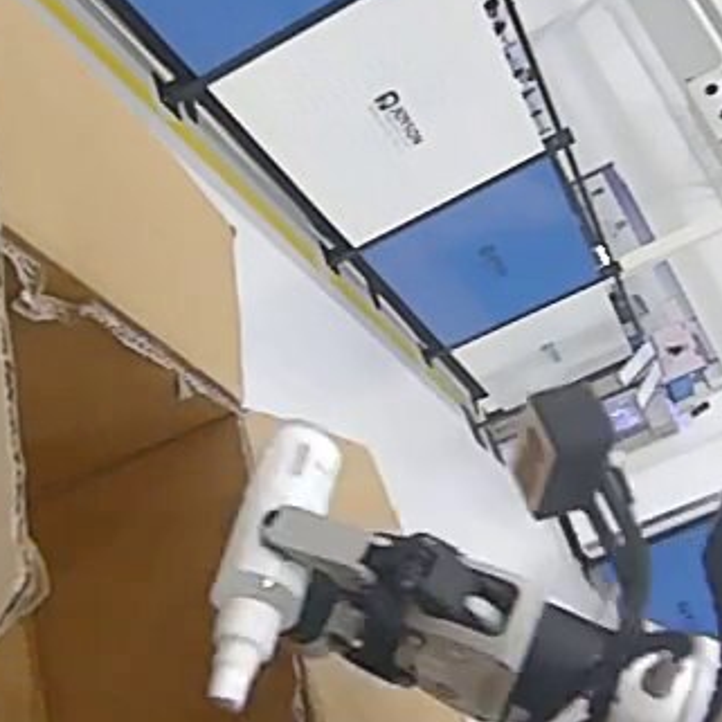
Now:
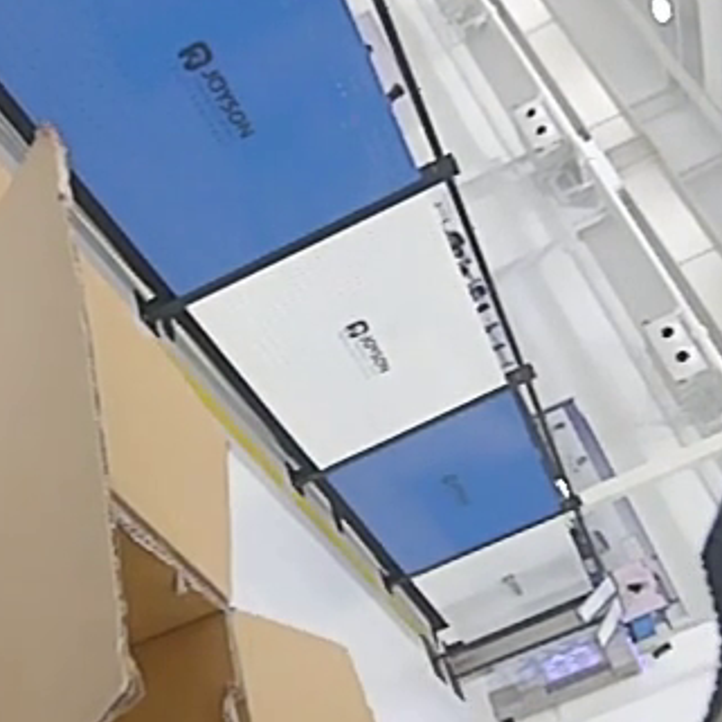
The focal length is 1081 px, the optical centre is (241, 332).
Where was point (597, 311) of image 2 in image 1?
[637, 70]
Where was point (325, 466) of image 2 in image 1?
[359, 244]
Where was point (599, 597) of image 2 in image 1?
[638, 360]
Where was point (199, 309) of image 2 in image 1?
[221, 88]
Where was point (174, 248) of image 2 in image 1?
[190, 23]
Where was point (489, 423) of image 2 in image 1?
[526, 192]
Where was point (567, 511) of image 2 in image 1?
[607, 277]
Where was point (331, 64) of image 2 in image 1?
out of view
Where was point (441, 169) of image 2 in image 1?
out of view
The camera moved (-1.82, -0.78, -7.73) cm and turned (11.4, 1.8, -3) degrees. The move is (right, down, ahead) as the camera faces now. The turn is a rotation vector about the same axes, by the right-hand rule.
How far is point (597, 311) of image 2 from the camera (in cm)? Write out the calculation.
In image 1: (637, 70)
Lens distortion: small
Corrected for the turn = (637, 70) rotated by (-11.4, -1.8, 3) degrees = (596, 311)
Disparity in x = 596 − 597 = -1 px, too small to triangulate
Depth ≈ 700.2 cm
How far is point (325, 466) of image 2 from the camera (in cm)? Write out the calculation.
In image 1: (359, 244)
Lens distortion: small
Corrected for the turn = (359, 244) rotated by (-11.4, -1.8, 3) degrees = (324, 465)
Disparity in x = 324 − 325 = -1 px, too small to triangulate
Depth ≈ 456.0 cm
